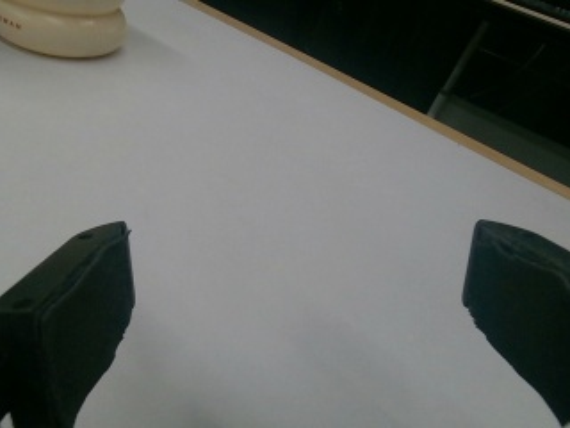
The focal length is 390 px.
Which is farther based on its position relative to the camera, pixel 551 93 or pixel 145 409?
pixel 551 93

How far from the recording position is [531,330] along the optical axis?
0.252 feet

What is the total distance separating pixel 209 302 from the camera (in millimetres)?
164

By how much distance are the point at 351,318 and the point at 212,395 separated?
0.075m

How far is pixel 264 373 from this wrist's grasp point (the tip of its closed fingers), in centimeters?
6.6

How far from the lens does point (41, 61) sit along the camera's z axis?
277 millimetres

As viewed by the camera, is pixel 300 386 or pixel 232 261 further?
pixel 232 261

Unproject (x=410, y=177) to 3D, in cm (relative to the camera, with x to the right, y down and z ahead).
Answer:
(9.8, -2.9, 30.8)

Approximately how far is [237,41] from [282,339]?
0.381 meters

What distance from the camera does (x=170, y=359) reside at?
0.140 meters

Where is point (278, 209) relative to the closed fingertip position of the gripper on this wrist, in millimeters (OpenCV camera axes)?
(-6, -9, 116)

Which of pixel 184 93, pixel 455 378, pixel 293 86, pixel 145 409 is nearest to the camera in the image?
pixel 145 409

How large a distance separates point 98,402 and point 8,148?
0.149 meters

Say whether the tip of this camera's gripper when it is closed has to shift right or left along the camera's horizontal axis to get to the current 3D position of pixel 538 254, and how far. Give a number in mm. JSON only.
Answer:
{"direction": "right", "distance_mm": 47}

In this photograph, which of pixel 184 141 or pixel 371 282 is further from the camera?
pixel 184 141

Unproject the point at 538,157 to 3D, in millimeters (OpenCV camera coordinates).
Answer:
(966, -214, 1525)

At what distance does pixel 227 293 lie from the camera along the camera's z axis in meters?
0.171

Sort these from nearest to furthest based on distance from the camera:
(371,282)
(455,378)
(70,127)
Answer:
1. (455,378)
2. (371,282)
3. (70,127)

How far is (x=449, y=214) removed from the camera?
28.2cm

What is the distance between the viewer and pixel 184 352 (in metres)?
0.144

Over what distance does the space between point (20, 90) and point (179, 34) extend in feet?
0.682

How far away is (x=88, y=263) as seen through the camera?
70mm

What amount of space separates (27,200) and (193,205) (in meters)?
0.079

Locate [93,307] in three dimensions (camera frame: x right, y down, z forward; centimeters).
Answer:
(-3.6, 1.7, 7.0)

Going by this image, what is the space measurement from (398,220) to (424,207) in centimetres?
3.4

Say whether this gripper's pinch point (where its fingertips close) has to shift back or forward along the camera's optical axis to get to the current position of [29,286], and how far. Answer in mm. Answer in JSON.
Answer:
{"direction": "back", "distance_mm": 51}

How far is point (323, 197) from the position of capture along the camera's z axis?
25.2 centimetres
